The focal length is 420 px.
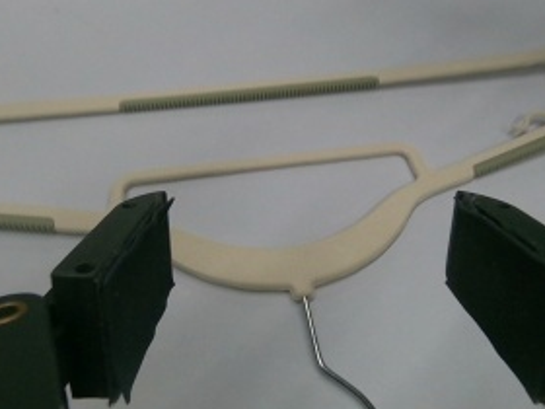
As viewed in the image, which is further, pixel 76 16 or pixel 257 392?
pixel 76 16

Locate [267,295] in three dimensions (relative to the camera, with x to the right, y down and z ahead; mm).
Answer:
(-2, 36, 171)

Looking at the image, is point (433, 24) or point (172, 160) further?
point (433, 24)

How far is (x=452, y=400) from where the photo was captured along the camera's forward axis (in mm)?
152

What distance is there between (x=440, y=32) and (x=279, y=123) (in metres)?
0.15

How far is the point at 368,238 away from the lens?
18.7cm

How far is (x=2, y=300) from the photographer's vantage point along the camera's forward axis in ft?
0.23

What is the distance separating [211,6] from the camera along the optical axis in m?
0.29

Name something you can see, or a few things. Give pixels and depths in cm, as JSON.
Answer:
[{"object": "metal hook", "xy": [320, 361], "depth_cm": 15.6}]

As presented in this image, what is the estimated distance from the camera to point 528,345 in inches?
3.08

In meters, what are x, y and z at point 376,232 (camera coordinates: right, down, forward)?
(0.046, 0.012, 0.189)

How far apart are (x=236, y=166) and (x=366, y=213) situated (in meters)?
0.07

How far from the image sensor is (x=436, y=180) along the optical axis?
210mm

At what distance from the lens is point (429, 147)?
22.6 centimetres

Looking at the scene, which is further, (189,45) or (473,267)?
(189,45)

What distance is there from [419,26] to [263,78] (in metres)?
0.13

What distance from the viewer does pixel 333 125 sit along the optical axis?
0.23 meters

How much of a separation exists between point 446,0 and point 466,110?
125 millimetres
